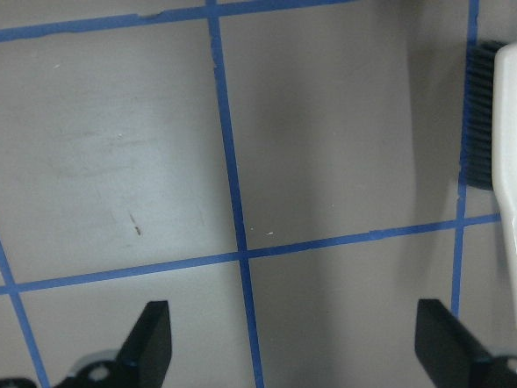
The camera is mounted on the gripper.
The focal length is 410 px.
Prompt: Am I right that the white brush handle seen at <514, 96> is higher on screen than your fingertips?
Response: yes

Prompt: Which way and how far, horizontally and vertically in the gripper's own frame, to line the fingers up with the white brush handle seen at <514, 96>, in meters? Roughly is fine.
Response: right: 0.20, up: 0.09

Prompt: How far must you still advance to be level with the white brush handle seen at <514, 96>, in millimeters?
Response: 219

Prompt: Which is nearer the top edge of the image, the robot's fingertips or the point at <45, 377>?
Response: the robot's fingertips

